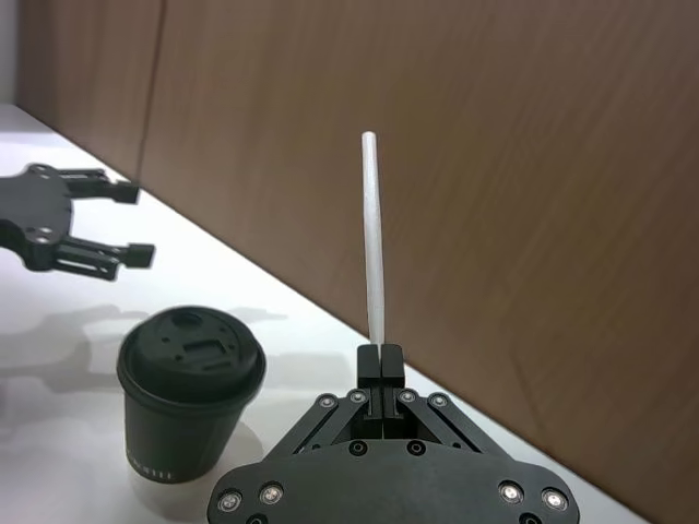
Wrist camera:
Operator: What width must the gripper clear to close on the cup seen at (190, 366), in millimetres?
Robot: 74 mm
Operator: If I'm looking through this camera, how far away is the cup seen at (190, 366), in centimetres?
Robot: 23.7 cm
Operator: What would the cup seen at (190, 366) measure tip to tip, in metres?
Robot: 0.114 m
